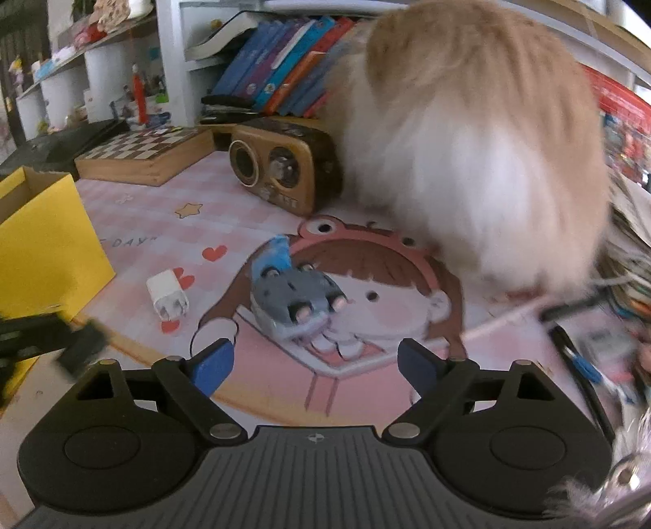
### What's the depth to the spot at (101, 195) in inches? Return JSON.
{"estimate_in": 15.8}

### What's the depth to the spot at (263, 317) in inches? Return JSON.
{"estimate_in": 7.1}

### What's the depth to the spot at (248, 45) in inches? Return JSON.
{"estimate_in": 16.9}

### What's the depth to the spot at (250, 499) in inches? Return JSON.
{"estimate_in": 1.4}

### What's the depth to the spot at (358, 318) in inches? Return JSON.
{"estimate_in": 8.9}

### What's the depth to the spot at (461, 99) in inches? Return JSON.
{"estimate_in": 5.7}

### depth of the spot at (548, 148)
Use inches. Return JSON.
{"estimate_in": 5.0}

